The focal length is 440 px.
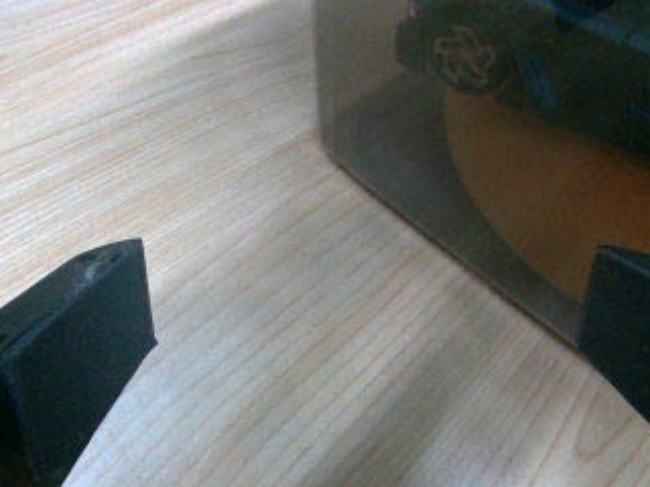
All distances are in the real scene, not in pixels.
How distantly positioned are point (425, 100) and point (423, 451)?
10.1 centimetres

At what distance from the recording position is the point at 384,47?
0.400 feet

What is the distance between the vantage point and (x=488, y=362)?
0.144m

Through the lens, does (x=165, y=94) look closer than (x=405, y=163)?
No

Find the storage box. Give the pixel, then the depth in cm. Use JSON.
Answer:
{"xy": [523, 153], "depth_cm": 10.3}

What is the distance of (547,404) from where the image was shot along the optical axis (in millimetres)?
139

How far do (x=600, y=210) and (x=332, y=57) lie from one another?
3.78 inches

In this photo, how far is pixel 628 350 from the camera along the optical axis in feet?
0.256

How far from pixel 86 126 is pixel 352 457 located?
168 mm

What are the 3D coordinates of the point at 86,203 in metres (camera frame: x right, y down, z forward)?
(-0.091, -0.015, 0.166)

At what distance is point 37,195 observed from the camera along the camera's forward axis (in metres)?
0.166

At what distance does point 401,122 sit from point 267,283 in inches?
2.76

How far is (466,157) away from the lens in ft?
0.400

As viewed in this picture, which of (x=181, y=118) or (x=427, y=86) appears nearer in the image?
(x=427, y=86)

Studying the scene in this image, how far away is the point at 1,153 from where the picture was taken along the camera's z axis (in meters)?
0.175

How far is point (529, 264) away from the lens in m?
0.129

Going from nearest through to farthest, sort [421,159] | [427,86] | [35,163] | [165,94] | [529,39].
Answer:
[529,39] < [427,86] < [421,159] < [35,163] < [165,94]

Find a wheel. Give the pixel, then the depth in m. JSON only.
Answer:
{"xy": [456, 47], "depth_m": 0.101}

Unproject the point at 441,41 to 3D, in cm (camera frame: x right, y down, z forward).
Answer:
(2.7, -4.7, 10.2)
